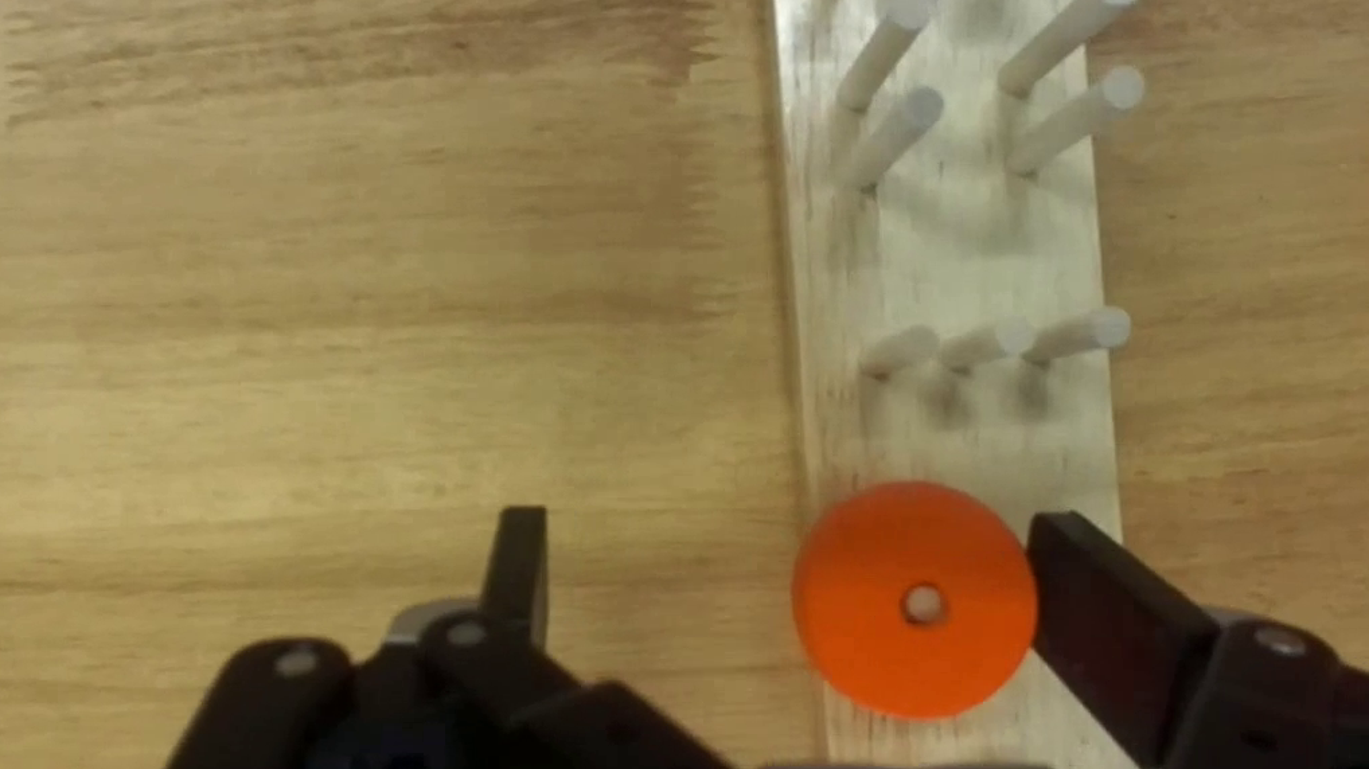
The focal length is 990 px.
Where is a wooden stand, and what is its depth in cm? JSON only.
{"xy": [951, 249], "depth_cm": 17.7}
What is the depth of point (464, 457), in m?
0.188
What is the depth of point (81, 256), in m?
0.190
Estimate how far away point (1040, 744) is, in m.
0.175
